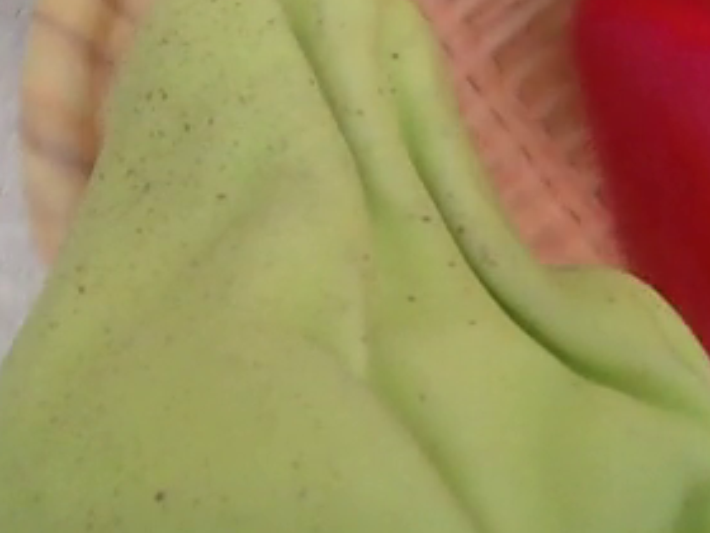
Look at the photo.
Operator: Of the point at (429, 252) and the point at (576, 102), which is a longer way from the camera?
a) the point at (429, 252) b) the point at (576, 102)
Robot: b
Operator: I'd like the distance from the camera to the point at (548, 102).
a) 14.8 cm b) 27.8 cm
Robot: a
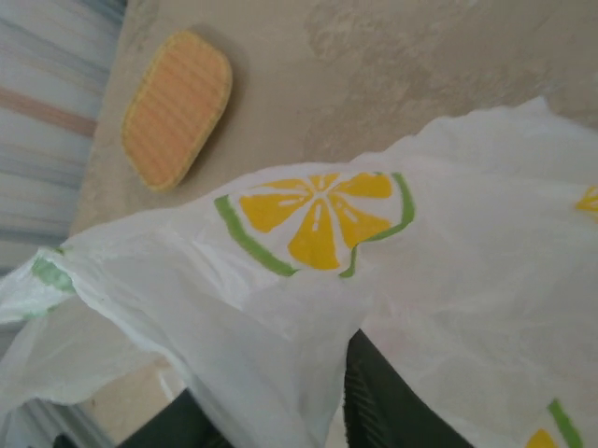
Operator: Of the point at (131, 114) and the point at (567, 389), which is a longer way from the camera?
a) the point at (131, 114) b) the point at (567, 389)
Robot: a
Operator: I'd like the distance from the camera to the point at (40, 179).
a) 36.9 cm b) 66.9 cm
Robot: b
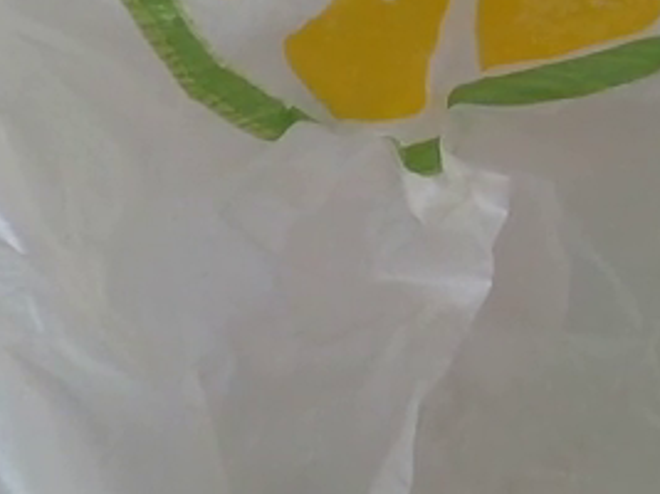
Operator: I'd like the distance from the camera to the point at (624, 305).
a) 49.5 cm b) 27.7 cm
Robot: b
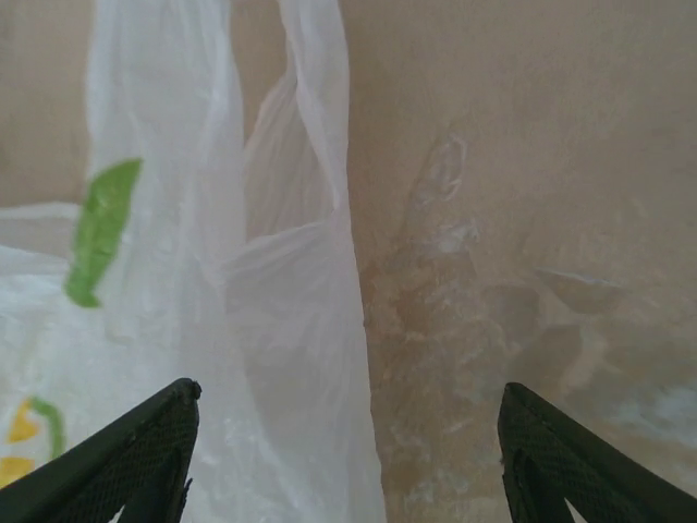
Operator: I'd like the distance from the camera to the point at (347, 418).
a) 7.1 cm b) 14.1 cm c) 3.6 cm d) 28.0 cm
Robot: b
